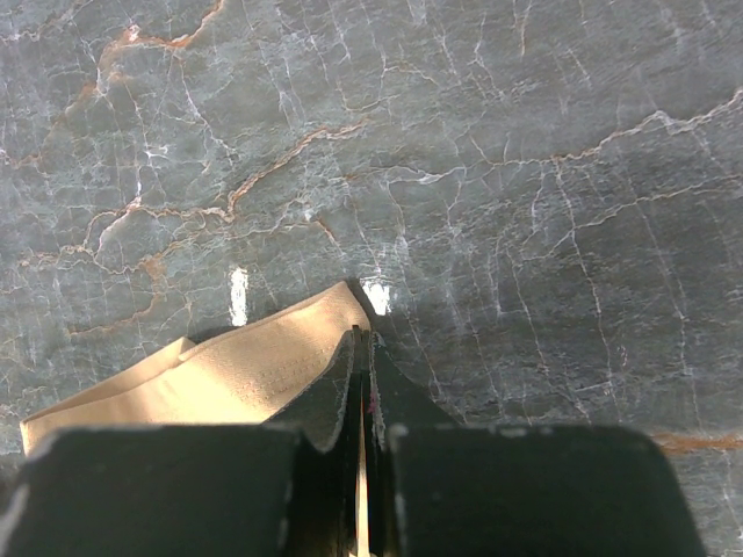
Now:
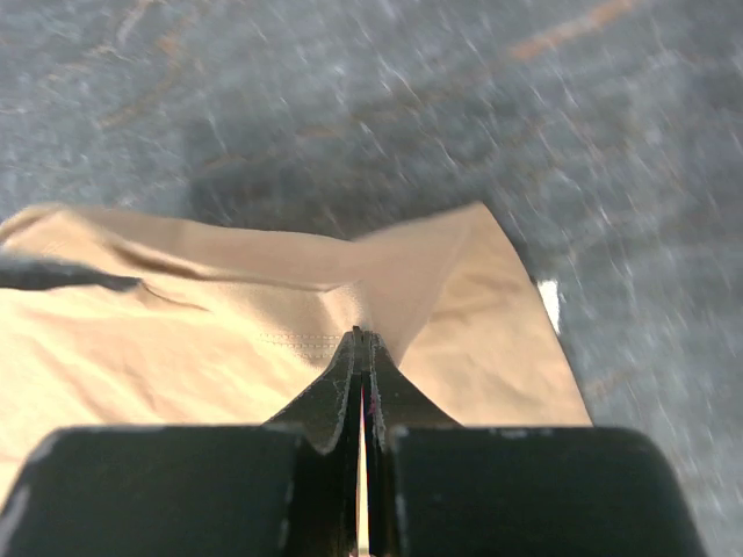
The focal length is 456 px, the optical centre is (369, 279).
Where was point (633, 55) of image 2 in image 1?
out of view
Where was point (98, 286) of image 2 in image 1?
hidden
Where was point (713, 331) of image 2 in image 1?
out of view
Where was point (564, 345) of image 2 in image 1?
out of view
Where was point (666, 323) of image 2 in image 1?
out of view
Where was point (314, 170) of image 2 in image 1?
hidden
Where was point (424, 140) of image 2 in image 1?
hidden
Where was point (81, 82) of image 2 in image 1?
[53, 279]
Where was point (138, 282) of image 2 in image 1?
hidden
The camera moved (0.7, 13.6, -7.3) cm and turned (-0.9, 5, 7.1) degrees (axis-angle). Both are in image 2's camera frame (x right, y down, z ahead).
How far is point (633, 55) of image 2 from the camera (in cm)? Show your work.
Same point in image 1: out of view, so can't triangulate
Depth ≈ 19.2 cm
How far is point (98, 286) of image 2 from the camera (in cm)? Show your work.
Same point in image 1: hidden, so can't triangulate
Depth ≈ 28.6 cm
